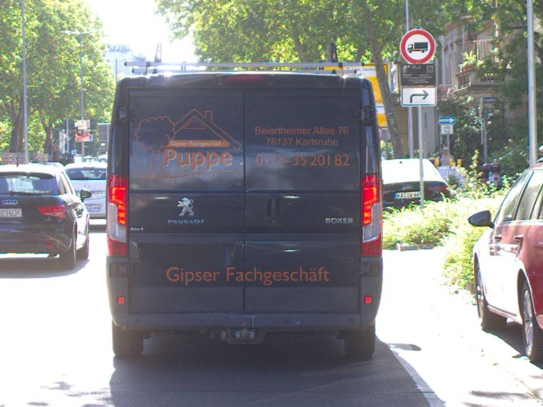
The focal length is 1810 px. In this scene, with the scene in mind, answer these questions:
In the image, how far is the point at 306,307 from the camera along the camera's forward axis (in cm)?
1277

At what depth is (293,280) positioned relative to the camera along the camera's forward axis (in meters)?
12.8

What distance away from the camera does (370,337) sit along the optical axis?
43.1ft

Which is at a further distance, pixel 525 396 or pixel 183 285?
pixel 183 285

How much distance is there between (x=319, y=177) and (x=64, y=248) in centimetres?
1167

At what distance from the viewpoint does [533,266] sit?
13.1 m

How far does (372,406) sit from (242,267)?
71.7 inches

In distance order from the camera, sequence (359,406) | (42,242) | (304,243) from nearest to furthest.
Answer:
1. (359,406)
2. (304,243)
3. (42,242)

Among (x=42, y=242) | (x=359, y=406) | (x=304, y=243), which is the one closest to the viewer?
(x=359, y=406)

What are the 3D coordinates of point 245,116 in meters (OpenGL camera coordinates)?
(-0.18, 0.61, -12.72)

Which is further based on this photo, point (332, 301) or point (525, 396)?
point (332, 301)

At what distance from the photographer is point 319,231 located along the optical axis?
503 inches

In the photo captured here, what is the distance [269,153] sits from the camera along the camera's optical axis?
12720 millimetres

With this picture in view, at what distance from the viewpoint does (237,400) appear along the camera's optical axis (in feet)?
37.5

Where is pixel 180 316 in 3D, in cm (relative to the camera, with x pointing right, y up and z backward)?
(-64, -79, -1278)

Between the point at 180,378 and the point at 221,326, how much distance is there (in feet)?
1.50

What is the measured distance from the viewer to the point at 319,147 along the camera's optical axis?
12740 mm

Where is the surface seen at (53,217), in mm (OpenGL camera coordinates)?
(-2903, -183, -24116)

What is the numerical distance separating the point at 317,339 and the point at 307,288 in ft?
3.14

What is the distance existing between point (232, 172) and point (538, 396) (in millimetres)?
2672

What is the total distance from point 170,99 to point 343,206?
1.43m

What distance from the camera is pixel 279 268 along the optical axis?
12.8 m
